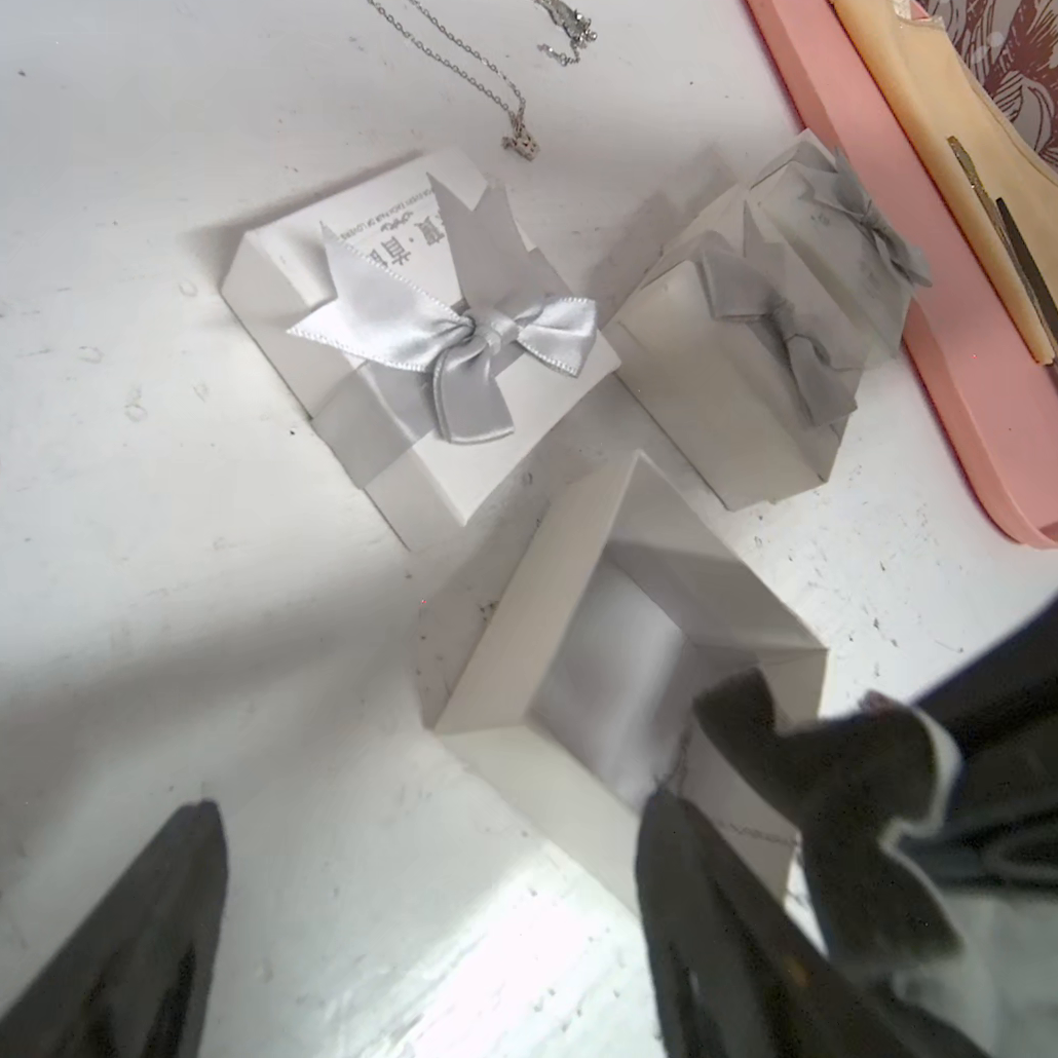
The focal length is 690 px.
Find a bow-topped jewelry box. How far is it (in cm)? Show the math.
Pixel: (417, 322)
Endpoints: (324, 201), (523, 457)
Apparent size = sqrt((523 - 324)^2 + (457 - 201)^2) = 324 px
Actual size: about 7.2 cm
Distance from the camera = focal length * actual size / apparent size = 690 * 7.2 / 324 = 15.3 cm
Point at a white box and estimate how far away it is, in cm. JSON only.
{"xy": [636, 613], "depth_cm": 19.4}
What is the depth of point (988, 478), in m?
0.313
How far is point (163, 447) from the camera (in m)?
0.146
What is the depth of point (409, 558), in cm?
16.6
